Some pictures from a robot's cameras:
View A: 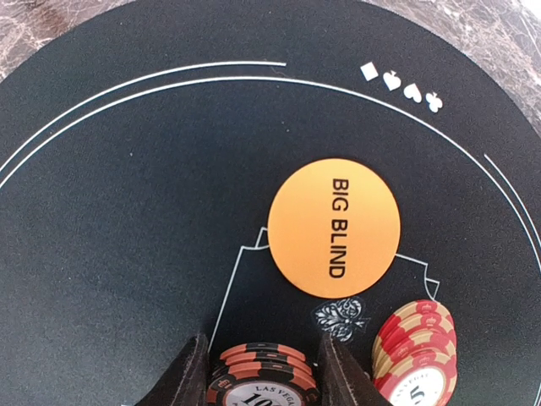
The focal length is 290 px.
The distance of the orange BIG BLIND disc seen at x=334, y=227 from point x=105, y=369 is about 4.3 in.
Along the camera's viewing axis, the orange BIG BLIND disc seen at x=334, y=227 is 3.9 in out.
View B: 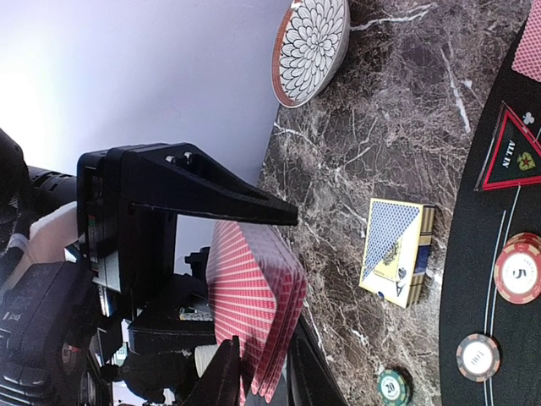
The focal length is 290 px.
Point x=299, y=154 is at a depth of 17.4 in.
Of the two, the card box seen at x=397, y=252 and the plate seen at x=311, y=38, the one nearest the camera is the card box.
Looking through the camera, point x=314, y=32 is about 15.3 in away.
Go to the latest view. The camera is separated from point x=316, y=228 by 15.4 in.
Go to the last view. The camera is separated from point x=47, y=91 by 16.2 in.
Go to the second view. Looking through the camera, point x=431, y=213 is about 8.4 in away.
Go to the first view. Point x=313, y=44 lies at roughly 4.2 in from the camera.
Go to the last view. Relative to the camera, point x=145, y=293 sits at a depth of 6.2 in.
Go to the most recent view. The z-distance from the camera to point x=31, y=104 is 16.2 in.
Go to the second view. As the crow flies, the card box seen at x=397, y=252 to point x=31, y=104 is 25.0 in.
